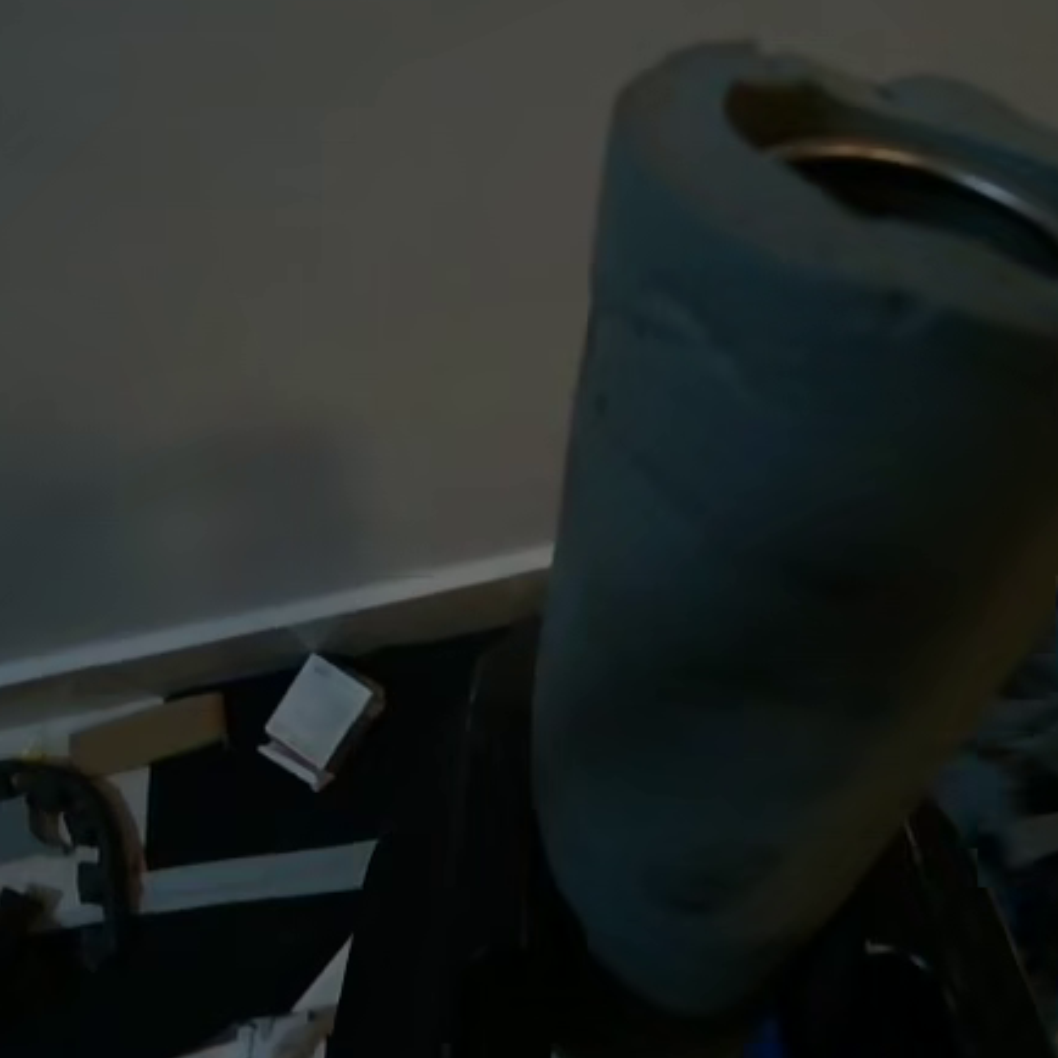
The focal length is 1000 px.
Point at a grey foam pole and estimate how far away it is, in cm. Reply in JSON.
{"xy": [715, 742], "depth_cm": 5.5}
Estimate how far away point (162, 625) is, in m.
0.684
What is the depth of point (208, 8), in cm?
27.9
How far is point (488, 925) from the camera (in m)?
0.061
